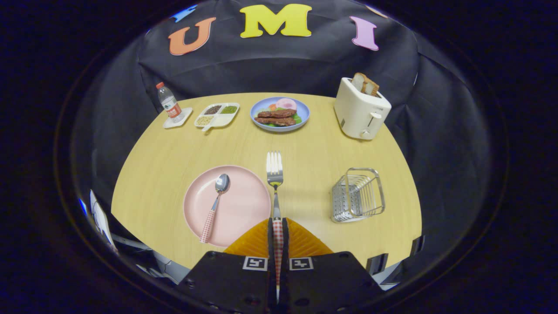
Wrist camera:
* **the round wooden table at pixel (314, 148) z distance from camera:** 399 millimeters
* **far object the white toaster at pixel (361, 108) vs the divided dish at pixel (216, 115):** The divided dish
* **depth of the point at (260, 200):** 291 millimeters
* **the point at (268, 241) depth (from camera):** 90 millimeters
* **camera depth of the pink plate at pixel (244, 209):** 281 millimeters
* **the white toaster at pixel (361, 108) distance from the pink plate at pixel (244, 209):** 421 millimeters
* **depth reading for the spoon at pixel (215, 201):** 278 millimeters
